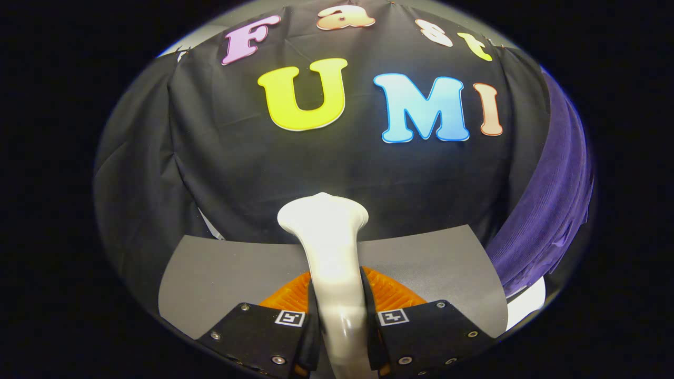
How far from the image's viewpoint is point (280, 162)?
0.600 m

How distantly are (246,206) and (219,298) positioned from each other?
1.864 ft

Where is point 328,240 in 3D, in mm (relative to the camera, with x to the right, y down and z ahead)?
(-11, 42, 137)

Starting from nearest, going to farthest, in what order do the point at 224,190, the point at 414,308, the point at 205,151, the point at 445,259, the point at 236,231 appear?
the point at 414,308, the point at 445,259, the point at 205,151, the point at 224,190, the point at 236,231

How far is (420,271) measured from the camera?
0.170 m

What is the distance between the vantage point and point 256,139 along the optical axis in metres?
0.538

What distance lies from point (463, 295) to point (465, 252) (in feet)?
0.239

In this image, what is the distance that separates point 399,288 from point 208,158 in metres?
0.724

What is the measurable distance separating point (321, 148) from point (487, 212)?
941 mm

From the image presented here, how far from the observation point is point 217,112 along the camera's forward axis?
0.431 metres

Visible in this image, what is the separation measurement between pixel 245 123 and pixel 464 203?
1.015m

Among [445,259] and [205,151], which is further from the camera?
[205,151]

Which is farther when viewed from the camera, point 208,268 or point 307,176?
point 307,176

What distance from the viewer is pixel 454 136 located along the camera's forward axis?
0.523 metres

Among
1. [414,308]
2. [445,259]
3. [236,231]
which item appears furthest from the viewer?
[236,231]

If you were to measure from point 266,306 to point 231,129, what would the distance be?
2.124 feet

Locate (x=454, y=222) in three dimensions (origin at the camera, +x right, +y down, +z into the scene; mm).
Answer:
(582, 157, 747)

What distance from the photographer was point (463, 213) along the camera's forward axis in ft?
2.335

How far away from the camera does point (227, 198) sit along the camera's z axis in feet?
1.994

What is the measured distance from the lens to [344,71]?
0.444m

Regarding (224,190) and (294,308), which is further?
(224,190)

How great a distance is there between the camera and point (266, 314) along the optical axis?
6.0cm

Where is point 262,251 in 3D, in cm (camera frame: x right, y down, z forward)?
(-10.9, 8.7, 21.1)
